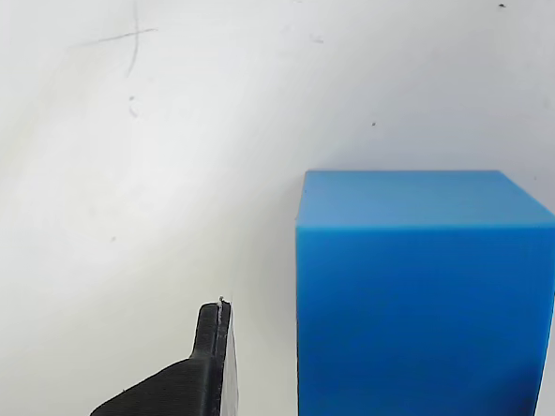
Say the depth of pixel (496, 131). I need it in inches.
roughly 6.9 in
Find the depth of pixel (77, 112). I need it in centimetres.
roughly 18.2 cm
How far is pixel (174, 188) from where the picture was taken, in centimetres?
roughly 18.5 cm
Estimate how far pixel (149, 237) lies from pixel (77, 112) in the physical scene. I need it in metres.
roughly 0.044 m
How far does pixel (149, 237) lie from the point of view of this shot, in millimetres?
roughly 189 mm
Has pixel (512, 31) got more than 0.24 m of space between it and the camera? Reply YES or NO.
NO
